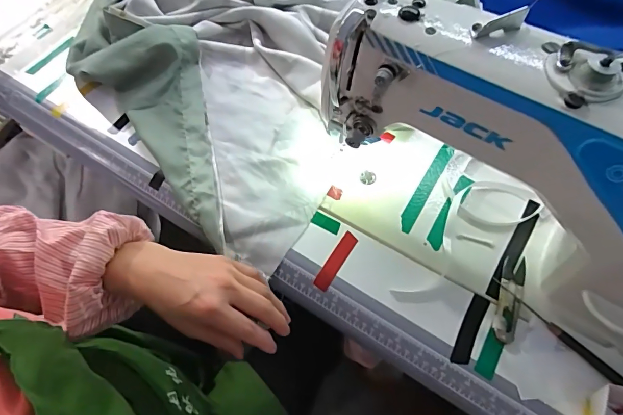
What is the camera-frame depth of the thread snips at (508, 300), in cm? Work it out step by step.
Edges: (522, 255), (506, 344)
Physical size parallel to the image plane ≈ 9.7 cm
Apparent size = √((522 − 506)² + (344 − 255)²) = 90 px
Focal length ≈ 390 px
Distance = focal length × physical size ÷ apparent size = 390 × 9.7 ÷ 90 = 42.0 cm
